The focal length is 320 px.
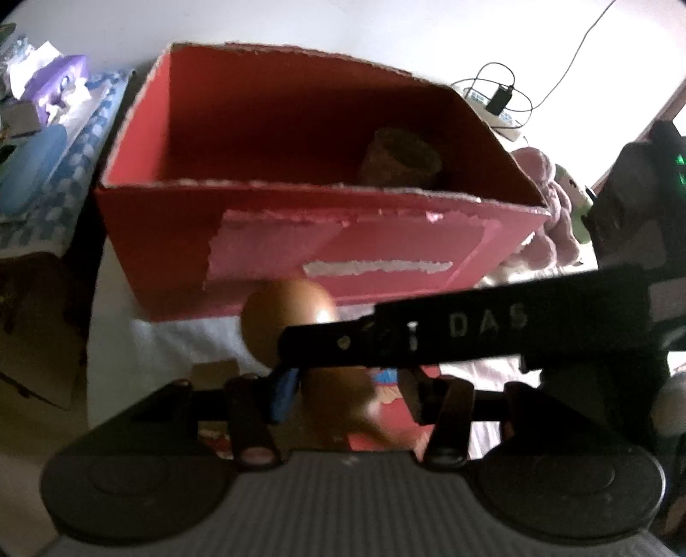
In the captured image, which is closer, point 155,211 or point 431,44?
point 155,211

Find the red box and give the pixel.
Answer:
[275, 257]

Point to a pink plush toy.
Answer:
(553, 214)

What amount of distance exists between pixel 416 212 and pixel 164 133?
0.768ft

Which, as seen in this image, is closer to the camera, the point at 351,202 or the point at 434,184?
the point at 351,202

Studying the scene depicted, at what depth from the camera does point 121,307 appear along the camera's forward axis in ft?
0.633

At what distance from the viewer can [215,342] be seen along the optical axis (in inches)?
8.10

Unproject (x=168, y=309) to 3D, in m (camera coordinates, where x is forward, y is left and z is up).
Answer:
(0.187, 0.124, -0.016)

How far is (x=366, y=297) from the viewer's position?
0.252 meters

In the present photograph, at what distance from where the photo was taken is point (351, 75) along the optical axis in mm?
256

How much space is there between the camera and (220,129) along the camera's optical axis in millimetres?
269

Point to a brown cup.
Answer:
(401, 159)

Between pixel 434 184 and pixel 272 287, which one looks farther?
pixel 434 184

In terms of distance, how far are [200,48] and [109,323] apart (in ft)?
0.756

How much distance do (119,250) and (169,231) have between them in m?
0.032

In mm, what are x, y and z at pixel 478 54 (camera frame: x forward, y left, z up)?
(589, -305, 569)

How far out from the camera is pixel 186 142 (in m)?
0.266

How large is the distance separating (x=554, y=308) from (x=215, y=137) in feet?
1.049

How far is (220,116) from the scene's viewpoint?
0.837ft

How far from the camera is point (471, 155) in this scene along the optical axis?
0.928 ft
